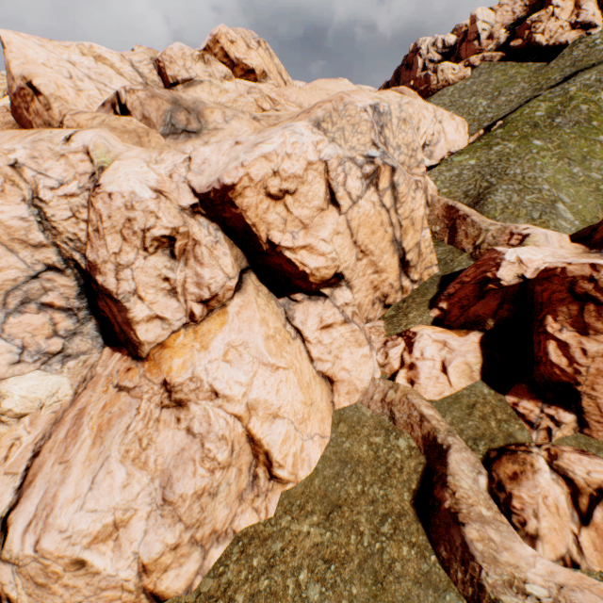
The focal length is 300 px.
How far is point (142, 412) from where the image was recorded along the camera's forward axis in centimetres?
1552

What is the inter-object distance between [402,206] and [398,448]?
1597cm

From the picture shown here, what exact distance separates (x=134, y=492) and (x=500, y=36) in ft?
330

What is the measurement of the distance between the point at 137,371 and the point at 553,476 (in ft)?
68.1

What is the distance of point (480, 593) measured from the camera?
1075 centimetres

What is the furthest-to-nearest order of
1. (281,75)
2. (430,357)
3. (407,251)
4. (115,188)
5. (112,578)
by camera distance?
(281,75) → (407,251) → (430,357) → (115,188) → (112,578)

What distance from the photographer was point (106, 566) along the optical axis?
12.1 m

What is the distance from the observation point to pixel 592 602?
10.1m

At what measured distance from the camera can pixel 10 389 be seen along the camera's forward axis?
690 inches

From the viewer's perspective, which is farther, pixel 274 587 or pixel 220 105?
pixel 220 105

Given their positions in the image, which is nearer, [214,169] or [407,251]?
[214,169]

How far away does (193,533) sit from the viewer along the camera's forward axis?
13102mm

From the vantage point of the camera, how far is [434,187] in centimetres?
3519

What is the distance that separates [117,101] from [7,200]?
1159 cm

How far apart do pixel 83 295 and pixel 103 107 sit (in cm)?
1586

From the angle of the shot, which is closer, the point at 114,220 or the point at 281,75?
the point at 114,220

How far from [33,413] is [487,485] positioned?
2477cm

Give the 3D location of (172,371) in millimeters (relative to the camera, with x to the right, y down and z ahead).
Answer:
(-6845, 3736, 16047)

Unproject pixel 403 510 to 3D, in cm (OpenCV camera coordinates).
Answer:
(464, 947, 1369)

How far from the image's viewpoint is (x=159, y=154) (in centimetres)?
2169

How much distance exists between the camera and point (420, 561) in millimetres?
12102

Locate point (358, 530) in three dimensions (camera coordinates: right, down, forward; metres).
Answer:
(2.53, 10.18, 13.38)

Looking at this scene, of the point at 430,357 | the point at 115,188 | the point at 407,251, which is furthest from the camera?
the point at 407,251
